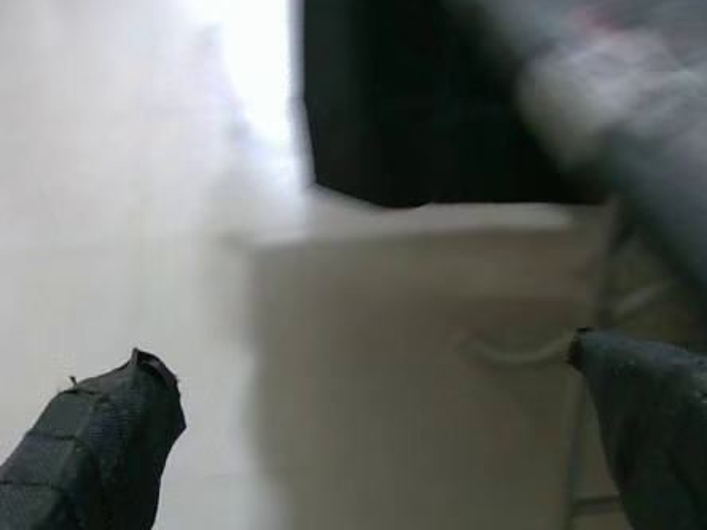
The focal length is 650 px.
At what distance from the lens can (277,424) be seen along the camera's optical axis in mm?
897

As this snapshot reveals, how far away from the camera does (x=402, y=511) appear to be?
81.3cm

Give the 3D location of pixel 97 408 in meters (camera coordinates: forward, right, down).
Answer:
(0.079, -0.032, 0.018)

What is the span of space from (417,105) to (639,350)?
33.78 inches

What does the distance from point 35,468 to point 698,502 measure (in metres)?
0.07

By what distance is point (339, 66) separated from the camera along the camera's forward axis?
87.6 cm

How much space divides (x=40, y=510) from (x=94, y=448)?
0.01m

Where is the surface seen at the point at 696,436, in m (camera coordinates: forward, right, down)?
(0.074, 0.039, 0.020)

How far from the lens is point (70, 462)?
0.07 m

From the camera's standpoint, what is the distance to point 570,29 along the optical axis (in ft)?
0.96

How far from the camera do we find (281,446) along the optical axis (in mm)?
873

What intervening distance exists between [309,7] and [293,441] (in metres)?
0.58

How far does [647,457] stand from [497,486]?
81.0cm

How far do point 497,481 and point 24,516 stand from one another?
2.794 feet

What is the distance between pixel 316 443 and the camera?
2.882ft

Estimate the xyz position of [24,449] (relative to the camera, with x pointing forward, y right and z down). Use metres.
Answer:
(0.071, -0.037, 0.021)

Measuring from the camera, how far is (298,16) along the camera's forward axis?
87.2 cm

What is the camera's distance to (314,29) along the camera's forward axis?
0.86 metres
